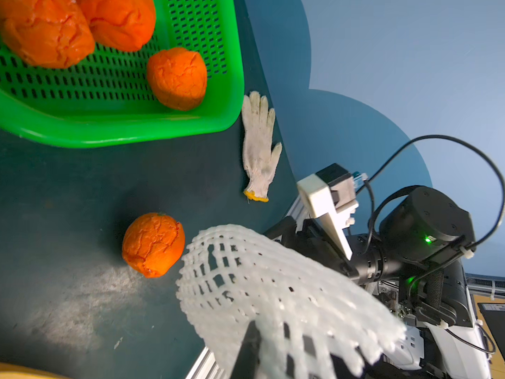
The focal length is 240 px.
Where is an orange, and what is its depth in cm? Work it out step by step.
Location: (153, 245)
Edges: (128, 227), (177, 260)
Size in the image = sqrt((177 - 128)^2 + (260 - 227)^2) = 59 px
Physical size ≈ 6.4 cm
Distance from the camera = focal length * physical size / size in the image = 240 * 6.4 / 59 = 26.0 cm
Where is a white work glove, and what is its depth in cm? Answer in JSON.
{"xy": [261, 160], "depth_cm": 49.9}
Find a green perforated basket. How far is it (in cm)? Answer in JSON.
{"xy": [90, 104], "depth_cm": 24.5}
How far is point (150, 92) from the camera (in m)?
0.302
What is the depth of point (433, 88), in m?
0.460
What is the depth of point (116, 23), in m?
0.219
